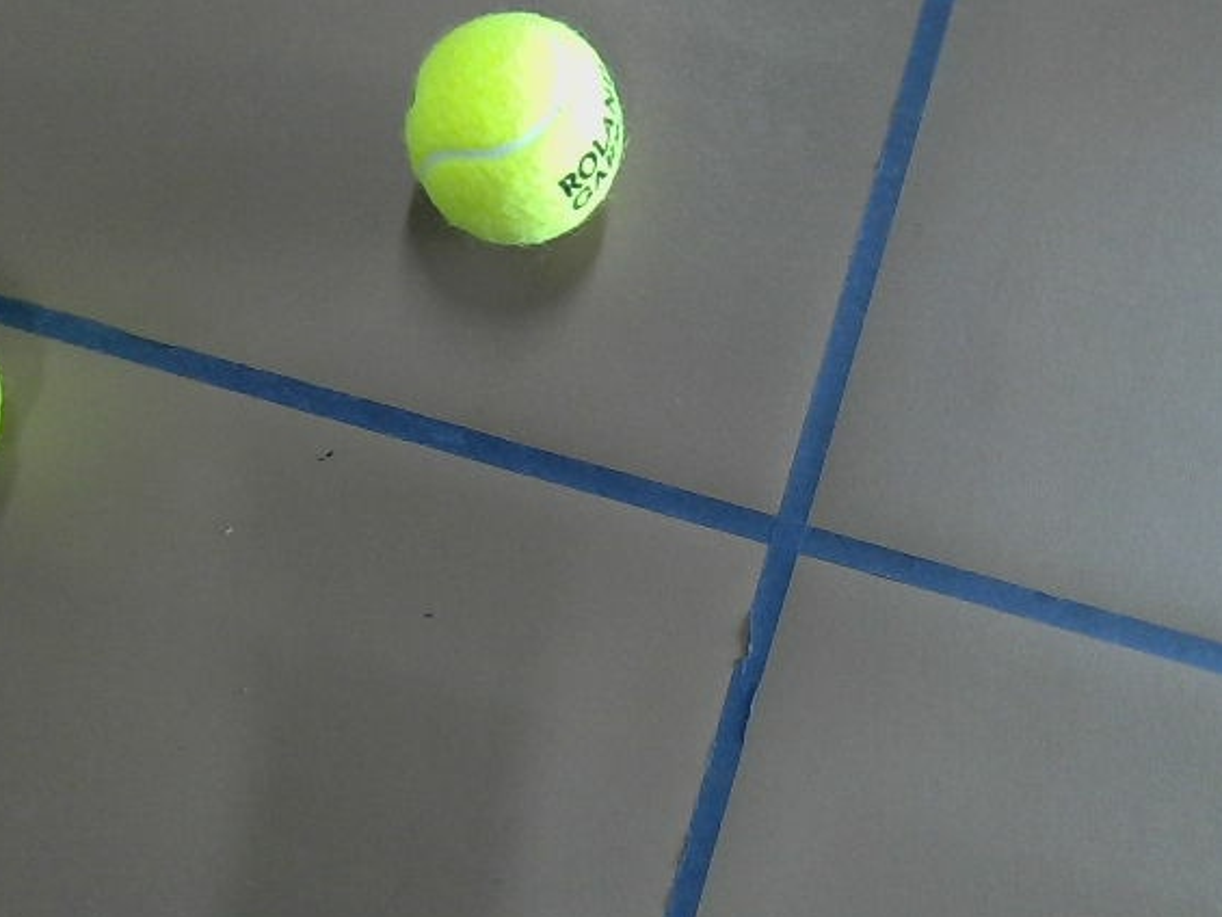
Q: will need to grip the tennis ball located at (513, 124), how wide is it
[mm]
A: My estimate is 65 mm.
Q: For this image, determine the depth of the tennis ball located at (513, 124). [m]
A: About 0.284 m from the camera.
